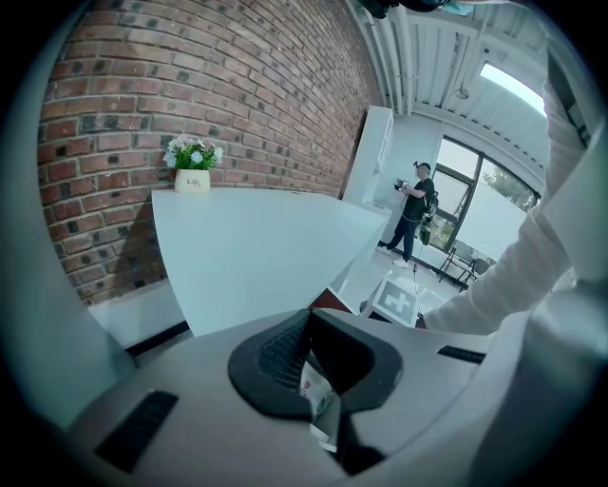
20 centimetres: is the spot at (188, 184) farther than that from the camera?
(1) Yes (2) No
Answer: 1
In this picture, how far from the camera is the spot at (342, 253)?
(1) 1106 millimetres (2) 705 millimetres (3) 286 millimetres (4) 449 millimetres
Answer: 3
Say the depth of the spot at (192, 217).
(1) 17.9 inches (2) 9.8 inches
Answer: 2
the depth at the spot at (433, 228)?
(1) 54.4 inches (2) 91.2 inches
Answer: 2
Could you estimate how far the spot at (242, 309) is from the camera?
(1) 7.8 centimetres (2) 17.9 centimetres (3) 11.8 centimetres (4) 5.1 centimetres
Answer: 3
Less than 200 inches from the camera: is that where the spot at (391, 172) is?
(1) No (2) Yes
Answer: 2
